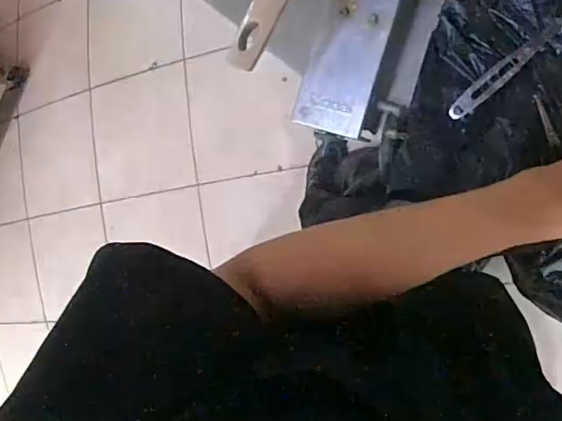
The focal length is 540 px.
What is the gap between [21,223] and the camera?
1.837 meters

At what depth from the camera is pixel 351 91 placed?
58.8cm

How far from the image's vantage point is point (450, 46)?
59.8 cm

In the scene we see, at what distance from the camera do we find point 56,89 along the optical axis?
5.740ft

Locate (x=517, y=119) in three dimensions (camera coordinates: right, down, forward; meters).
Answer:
(0.277, -0.111, 0.586)

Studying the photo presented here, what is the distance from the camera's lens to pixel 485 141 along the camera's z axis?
0.603 meters

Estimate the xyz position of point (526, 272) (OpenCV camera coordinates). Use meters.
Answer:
(0.290, 0.074, 0.586)

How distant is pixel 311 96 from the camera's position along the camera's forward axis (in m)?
0.605

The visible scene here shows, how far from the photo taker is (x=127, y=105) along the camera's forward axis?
168.6cm

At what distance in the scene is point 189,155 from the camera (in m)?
1.632

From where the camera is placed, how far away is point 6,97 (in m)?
1.812
